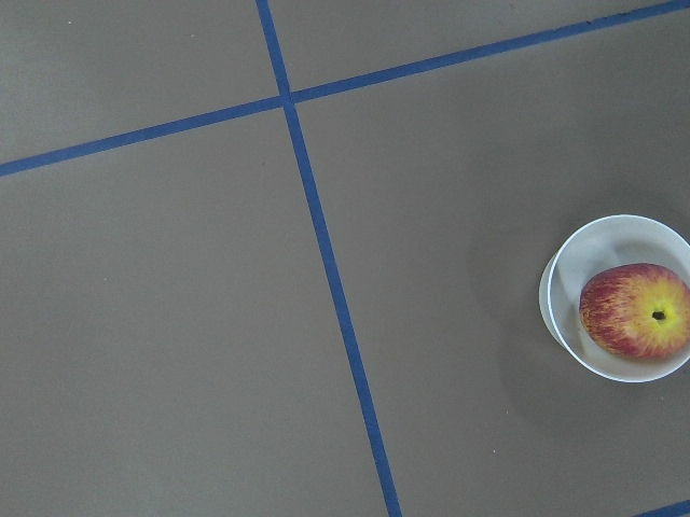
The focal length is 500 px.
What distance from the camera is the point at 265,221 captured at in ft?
1.330

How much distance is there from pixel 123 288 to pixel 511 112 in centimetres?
34.7

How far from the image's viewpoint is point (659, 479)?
39.1cm

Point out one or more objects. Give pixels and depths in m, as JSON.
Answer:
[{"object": "apple", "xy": [635, 312], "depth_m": 0.336}]

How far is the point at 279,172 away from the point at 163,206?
0.320 ft

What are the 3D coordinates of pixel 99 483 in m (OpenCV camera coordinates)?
(-0.189, 0.171, 0.385)

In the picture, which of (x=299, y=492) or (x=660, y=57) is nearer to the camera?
(x=299, y=492)

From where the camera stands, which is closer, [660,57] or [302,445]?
[302,445]

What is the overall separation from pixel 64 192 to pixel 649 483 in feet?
1.705

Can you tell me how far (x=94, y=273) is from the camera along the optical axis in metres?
0.399

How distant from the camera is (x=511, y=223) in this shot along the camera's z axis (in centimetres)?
40.8

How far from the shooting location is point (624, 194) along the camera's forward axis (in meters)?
0.412

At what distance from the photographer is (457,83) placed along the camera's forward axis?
0.419m

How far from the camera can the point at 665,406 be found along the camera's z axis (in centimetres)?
39.6

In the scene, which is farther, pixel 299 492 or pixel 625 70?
pixel 625 70

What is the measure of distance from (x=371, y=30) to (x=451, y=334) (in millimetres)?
261

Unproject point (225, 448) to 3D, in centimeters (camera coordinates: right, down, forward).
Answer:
(-9.3, 14.5, 38.9)

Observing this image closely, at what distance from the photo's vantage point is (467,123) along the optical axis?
0.416 meters
